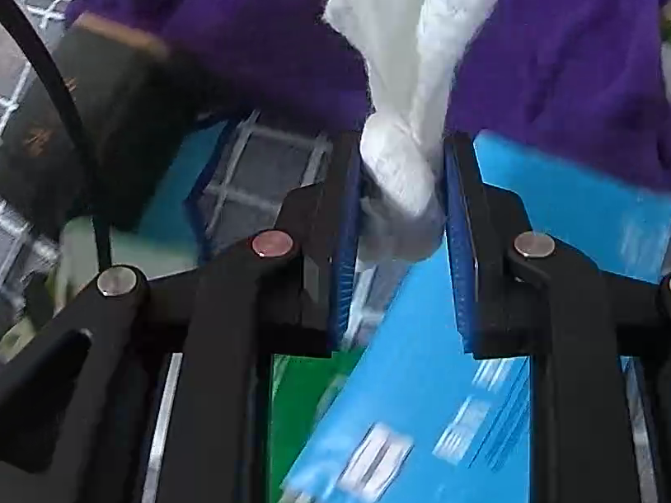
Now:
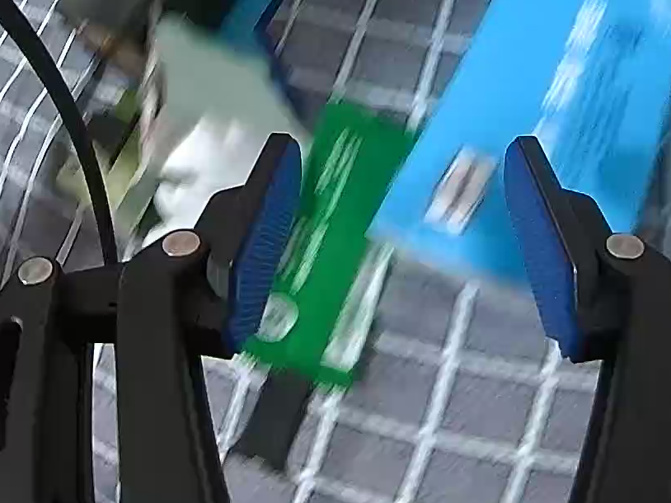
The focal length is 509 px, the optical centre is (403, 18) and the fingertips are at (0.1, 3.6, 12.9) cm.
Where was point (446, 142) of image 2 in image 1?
[361, 414]
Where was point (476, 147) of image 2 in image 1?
[390, 426]
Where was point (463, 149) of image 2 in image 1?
[377, 426]
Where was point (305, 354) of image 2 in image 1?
out of view
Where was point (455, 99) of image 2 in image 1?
[369, 377]
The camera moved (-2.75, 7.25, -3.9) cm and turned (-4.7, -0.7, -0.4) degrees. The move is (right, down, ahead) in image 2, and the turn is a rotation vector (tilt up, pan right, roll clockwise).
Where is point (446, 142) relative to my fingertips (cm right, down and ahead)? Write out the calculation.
In image 1: (361, 414)
Lens distortion: too large to triangulate
Estimated depth ≈ 17.9 cm
Right of the camera ≈ 1.6 cm
Down from the camera ≈ 4.5 cm
From the fingertips = (right, down, depth) - fingertips = (1.6, 4.5, 17.9) - (0.1, 3.6, 12.9) = (1.5, 0.9, 5.0) cm
Between the fingers? no
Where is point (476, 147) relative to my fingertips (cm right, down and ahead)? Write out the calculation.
In image 1: (390, 426)
Lens distortion: too large to triangulate
Estimated depth ≈ 17.5 cm
Right of the camera ≈ 2.6 cm
Down from the camera ≈ 4.6 cm
From the fingertips = (right, down, depth) - fingertips = (2.6, 4.6, 17.5) - (0.1, 3.6, 12.9) = (2.5, 1.0, 4.6) cm
Between the fingers? no
